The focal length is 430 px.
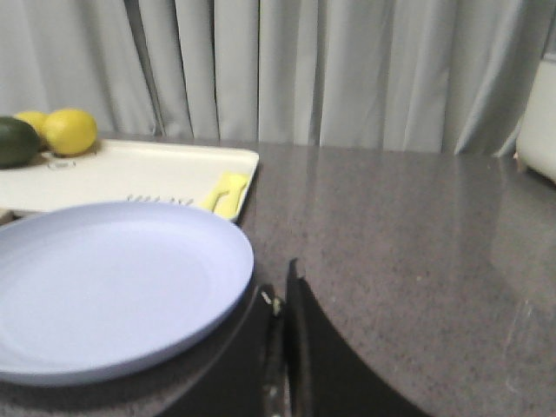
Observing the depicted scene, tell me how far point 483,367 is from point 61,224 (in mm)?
362

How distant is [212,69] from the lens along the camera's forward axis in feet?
2.454

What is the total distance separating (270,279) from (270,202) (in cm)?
16.8

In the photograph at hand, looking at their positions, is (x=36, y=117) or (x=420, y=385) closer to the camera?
(x=420, y=385)

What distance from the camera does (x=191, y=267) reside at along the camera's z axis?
0.374 metres

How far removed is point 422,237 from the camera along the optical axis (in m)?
0.452

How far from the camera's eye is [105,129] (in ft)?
2.615

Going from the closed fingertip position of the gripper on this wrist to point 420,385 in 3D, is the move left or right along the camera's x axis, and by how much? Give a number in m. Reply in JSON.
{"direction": "right", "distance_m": 0.087}

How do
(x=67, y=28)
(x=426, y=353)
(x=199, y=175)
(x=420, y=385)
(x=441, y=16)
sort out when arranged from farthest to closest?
(x=67, y=28) > (x=441, y=16) > (x=199, y=175) > (x=426, y=353) > (x=420, y=385)

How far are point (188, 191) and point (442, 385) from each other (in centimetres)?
36.7

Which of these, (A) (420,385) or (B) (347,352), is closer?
(B) (347,352)

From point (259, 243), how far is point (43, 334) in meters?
0.200

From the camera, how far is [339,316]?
1.064ft

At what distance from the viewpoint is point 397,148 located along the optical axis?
2.500 ft

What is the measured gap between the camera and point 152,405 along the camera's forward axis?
0.246 m

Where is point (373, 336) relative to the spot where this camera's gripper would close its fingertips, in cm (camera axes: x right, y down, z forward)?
(6.7, 6.6, 18.8)

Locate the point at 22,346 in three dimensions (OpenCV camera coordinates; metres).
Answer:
(-0.165, 0.096, 0.281)

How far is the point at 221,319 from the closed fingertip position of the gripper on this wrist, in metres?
0.172

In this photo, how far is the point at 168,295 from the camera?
1.115 ft

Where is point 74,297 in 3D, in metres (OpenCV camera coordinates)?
(-0.154, 0.076, 0.331)

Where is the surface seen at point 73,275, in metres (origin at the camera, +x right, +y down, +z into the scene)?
(-0.168, 0.065, 0.359)

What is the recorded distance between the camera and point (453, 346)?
299mm

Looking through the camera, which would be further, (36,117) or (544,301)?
(36,117)

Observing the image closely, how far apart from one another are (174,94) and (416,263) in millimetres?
531

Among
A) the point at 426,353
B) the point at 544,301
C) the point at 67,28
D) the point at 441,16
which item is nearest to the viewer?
the point at 426,353

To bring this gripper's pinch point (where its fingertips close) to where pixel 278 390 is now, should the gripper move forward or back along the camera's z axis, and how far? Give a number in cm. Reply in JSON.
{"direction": "back", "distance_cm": 3.8}

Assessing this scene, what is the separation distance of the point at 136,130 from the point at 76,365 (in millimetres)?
590
